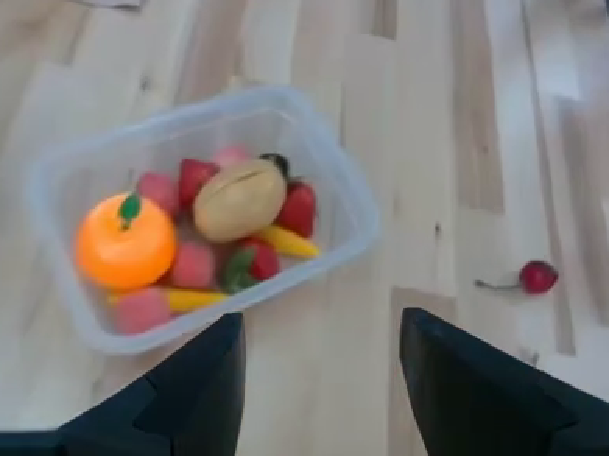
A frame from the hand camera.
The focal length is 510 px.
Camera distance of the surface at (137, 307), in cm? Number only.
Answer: 25.6
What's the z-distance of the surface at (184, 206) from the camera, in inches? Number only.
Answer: 11.7
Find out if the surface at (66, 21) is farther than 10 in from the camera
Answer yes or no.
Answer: Yes
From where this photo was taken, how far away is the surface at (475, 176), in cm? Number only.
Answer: 39.7
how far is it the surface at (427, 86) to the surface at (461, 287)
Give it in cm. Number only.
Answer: 17.7
